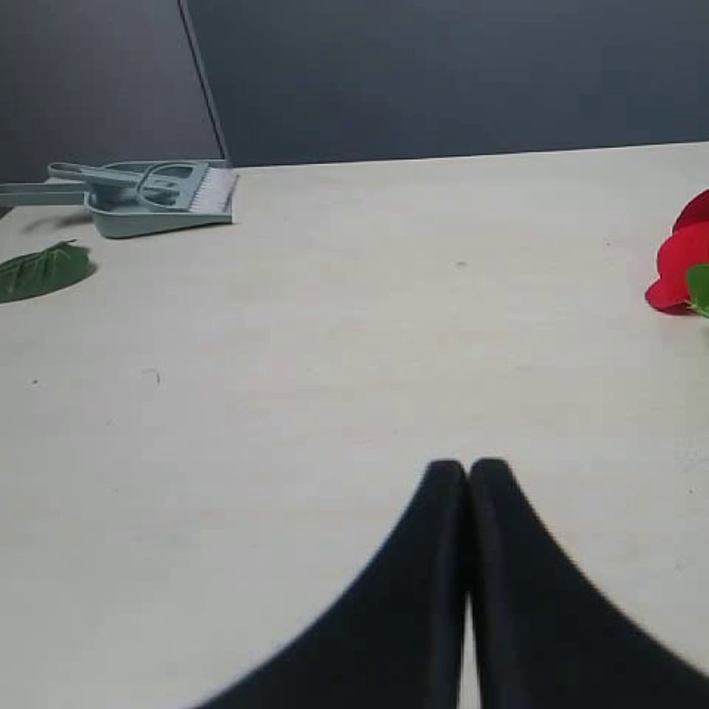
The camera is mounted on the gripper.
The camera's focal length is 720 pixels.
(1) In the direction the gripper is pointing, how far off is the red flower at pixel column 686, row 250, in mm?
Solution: 326 mm
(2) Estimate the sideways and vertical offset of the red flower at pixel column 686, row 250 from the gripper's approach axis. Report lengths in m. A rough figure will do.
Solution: 0.14 m right / 0.04 m down
